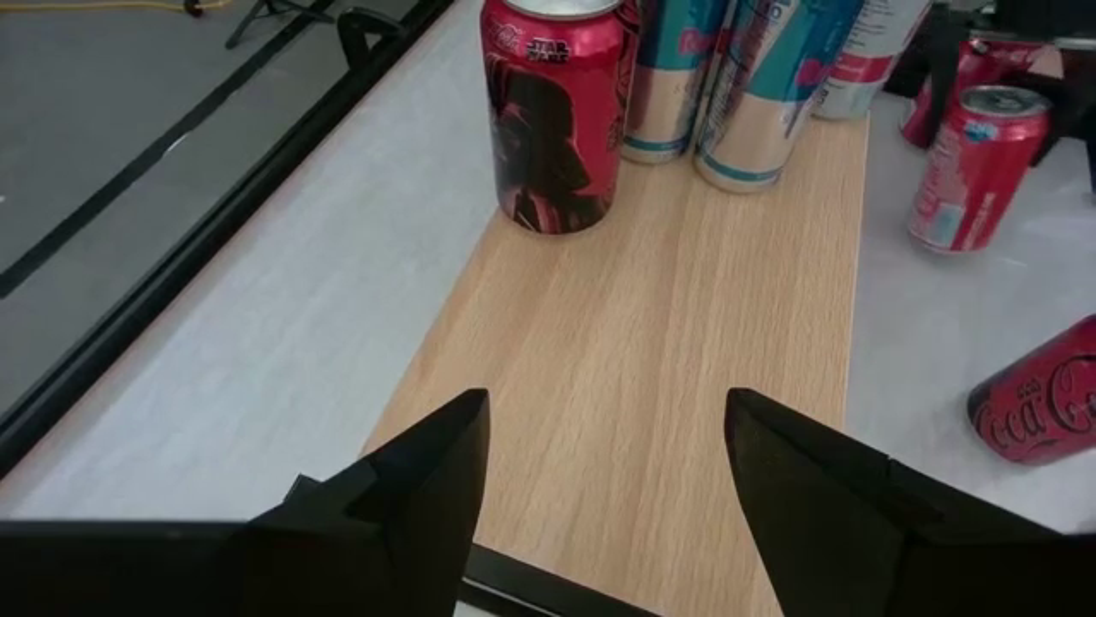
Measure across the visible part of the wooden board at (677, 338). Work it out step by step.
True size ≈ 18.9 cm
Endpoints: (466, 268), (843, 393)
Apparent size = √((843 − 466)² + (393 − 268)²) = 397 px
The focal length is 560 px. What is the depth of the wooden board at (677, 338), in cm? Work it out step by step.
Distance = focal length × true size ÷ apparent size = 560 × 18.9 ÷ 397 = 26.7 cm
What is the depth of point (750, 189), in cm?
31.2
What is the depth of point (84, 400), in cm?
39.8
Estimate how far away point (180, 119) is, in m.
1.804
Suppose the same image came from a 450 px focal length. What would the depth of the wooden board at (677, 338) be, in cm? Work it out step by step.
Distance = focal length × true size ÷ apparent size = 450 × 18.9 ÷ 397 = 21.4 cm
